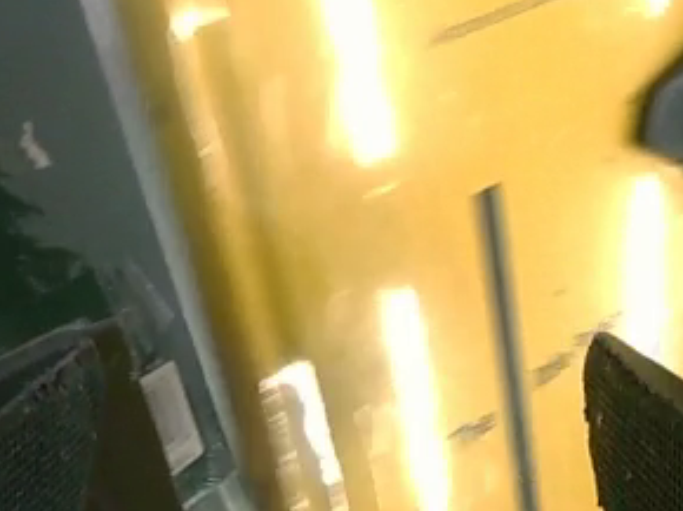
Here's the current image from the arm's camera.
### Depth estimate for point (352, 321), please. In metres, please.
Maybe 0.165 m.

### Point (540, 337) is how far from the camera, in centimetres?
Around 20.3 cm.

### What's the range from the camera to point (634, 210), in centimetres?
It's about 21.5 cm away.

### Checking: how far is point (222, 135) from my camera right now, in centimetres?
Depth: 13.6 cm.

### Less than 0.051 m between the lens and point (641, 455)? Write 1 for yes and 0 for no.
0

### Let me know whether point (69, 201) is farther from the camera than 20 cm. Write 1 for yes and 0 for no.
1

